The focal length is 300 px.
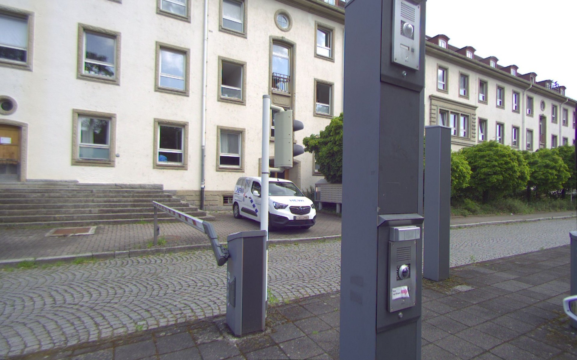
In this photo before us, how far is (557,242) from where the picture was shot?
774 cm

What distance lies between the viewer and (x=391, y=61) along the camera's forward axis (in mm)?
1190

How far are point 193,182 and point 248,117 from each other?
4.42 m

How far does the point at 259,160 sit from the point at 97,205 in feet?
32.8

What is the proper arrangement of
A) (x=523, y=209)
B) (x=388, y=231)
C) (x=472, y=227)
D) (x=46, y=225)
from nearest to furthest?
(x=46, y=225) → (x=388, y=231) → (x=472, y=227) → (x=523, y=209)

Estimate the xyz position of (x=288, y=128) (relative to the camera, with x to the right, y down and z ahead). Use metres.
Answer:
(-0.02, -0.55, 3.11)

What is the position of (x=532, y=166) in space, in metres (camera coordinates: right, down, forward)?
(17.22, -1.10, 21.03)

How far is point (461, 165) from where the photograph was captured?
613 inches

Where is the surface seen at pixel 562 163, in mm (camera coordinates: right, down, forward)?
(21908, -1461, 23884)

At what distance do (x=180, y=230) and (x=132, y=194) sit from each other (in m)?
3.60

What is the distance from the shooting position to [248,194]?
11381mm

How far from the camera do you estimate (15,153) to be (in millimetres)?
11532

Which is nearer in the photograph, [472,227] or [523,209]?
[472,227]

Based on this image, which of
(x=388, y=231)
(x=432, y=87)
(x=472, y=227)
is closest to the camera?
(x=432, y=87)

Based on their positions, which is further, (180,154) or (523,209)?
(523,209)

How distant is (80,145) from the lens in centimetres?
1284

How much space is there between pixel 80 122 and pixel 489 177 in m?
21.7

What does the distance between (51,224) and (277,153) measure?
31.2 feet

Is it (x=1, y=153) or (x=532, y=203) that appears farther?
(x=532, y=203)

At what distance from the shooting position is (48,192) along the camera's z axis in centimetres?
1021

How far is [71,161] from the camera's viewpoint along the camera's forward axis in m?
12.2

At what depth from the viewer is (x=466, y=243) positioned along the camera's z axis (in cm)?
821

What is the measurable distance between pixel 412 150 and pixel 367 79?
38 cm
